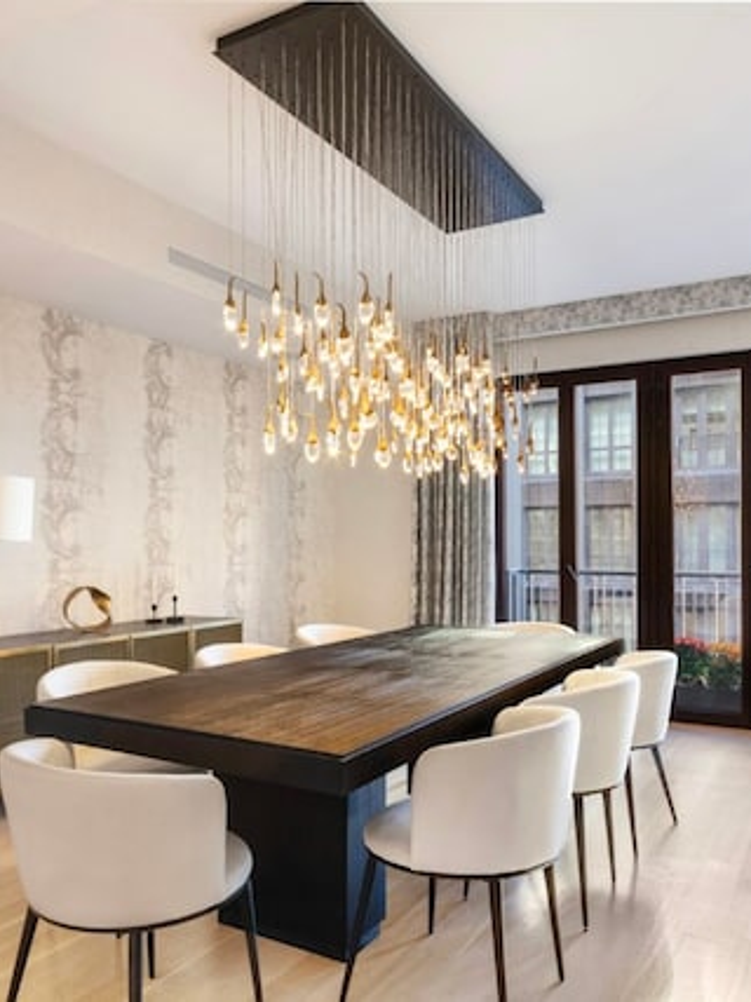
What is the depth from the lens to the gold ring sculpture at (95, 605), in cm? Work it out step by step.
Edges: (61, 607), (112, 607)
True size parallel to the image plane: about 26.6 cm
Size in the image = 112 - 61 = 51 px
Focal length: about 830 px
Distance = focal length * true size / size in the image = 830 * 26.6 / 51 = 432.9 cm
